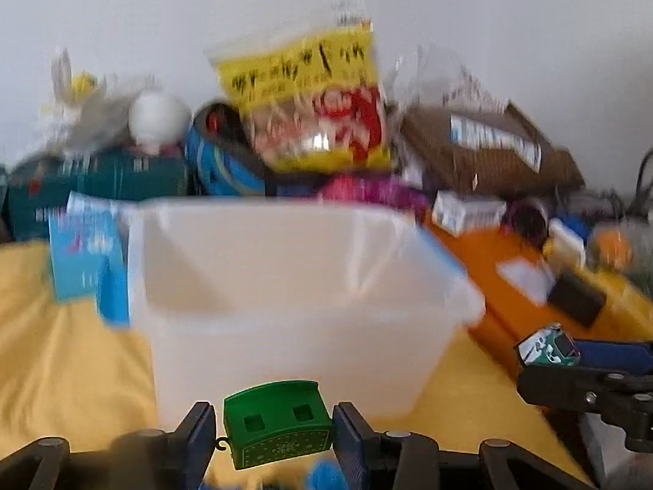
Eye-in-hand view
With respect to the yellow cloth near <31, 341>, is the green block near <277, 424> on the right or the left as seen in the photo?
right
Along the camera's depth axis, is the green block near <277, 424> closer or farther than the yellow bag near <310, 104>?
closer
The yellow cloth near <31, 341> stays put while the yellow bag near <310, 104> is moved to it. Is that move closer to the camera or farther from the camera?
closer
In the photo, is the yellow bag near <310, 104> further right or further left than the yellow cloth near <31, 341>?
right
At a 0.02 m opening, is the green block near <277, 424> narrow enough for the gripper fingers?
no
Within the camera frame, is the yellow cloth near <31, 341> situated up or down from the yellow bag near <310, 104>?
down
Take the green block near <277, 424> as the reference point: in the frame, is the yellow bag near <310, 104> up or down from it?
up
